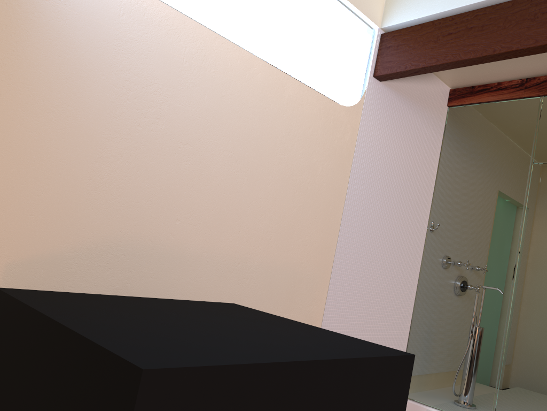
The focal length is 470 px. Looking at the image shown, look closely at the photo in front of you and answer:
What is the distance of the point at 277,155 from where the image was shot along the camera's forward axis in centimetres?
246

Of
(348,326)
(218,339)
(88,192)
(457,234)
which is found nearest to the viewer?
(218,339)

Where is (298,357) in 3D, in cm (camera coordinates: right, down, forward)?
(6, 29, 103)

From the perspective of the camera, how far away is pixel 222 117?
220 cm

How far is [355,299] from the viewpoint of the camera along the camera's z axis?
9.99ft

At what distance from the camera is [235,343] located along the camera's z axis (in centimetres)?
107

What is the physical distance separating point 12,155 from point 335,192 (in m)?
1.75

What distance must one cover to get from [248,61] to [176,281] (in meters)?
1.10

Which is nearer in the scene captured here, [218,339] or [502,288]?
[218,339]

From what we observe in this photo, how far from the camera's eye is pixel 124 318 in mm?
1148

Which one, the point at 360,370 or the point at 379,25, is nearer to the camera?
the point at 360,370

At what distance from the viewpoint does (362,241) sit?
304cm

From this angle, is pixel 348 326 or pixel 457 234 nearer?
pixel 348 326

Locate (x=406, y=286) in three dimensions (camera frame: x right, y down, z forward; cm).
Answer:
(98, 46, 348)

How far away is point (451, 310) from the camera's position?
338 centimetres

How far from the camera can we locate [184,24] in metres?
2.04

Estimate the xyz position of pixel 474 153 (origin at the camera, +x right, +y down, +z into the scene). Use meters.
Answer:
(1.48, -0.52, 3.50)

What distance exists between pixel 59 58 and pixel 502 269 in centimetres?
290

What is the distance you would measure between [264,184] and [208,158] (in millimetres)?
370

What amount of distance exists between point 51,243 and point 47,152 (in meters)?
0.32

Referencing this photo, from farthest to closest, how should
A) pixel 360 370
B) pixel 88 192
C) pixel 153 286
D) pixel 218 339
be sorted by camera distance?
1. pixel 153 286
2. pixel 88 192
3. pixel 360 370
4. pixel 218 339

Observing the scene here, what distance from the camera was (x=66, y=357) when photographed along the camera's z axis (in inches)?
36.3

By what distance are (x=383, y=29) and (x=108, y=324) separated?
2.72 meters
